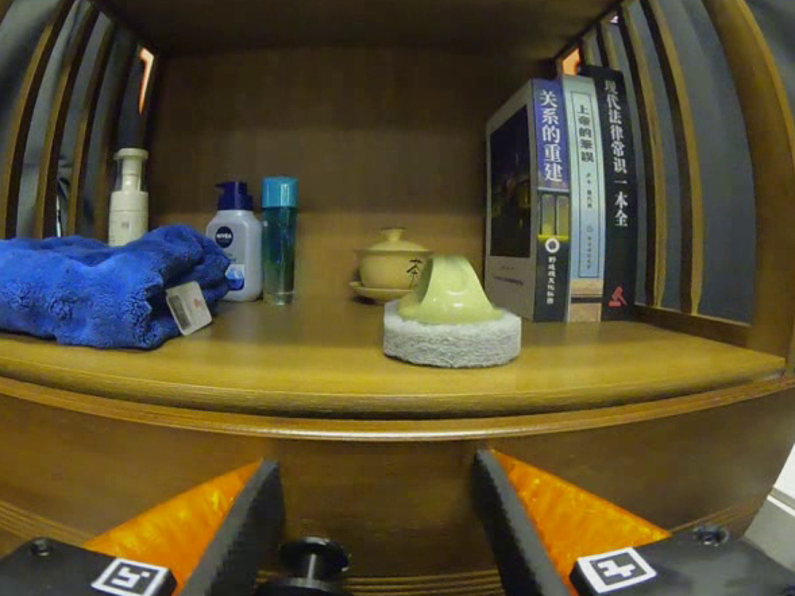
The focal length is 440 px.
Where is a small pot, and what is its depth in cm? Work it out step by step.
Pixel: (397, 259)
Endpoints: (360, 260), (430, 256)
Size in the image = sqrt((430 - 360)^2 + (260 - 256)^2) = 70 px
Physical size ≈ 7.2 cm
Distance = focal length * physical size / size in the image = 440 * 7.2 / 70 = 45.3 cm
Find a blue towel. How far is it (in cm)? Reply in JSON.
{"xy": [68, 289], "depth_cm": 21.0}
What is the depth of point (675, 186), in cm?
29.9
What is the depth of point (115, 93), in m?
0.407
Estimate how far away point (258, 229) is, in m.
0.457
